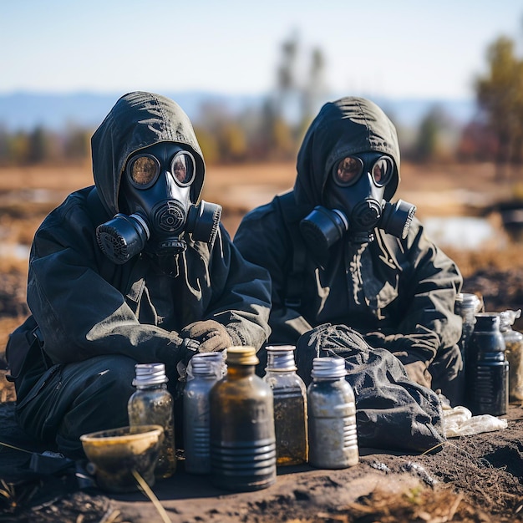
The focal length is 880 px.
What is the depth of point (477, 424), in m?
5.055
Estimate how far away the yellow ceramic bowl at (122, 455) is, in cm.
354.7
